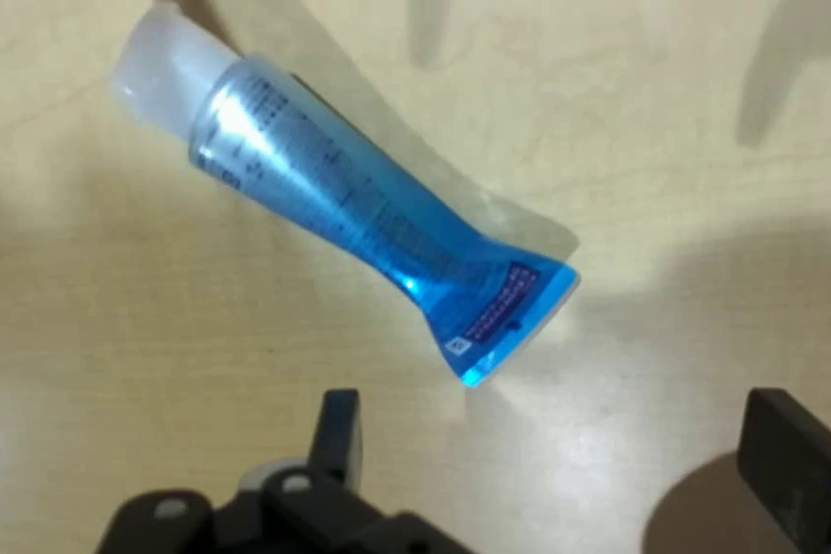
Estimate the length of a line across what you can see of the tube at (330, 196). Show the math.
True size ~ 15.0 cm
Endpoints: (122, 54), (531, 335)
Apparent size = sqrt((531 - 122)**2 + (335 - 54)**2) = 496 px
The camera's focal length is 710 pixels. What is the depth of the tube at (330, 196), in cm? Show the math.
Depth = focal length * true size / apparent size = 710 * 15.0 / 496 = 21.5 cm
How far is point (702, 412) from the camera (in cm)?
24.8
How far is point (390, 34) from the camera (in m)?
0.218
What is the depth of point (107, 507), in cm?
33.8
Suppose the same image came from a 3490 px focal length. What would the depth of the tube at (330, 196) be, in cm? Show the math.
Depth = focal length * true size / apparent size = 3490 * 15.0 / 496 = 105.5 cm
